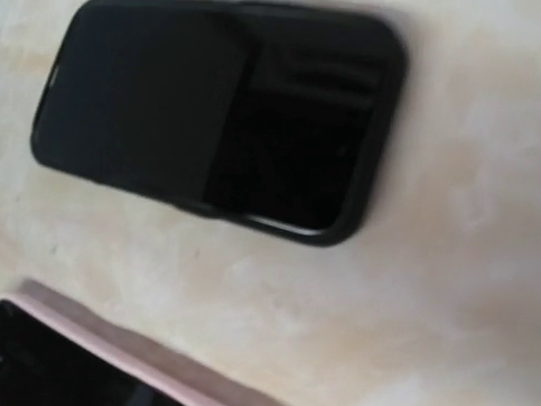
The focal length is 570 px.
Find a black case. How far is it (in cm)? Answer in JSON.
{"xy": [278, 26], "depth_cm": 18.7}
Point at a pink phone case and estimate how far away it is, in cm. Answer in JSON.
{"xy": [118, 345], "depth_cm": 20.4}
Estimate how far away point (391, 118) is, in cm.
17.5
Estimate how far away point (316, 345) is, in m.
0.178
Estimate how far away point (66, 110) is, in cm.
21.8
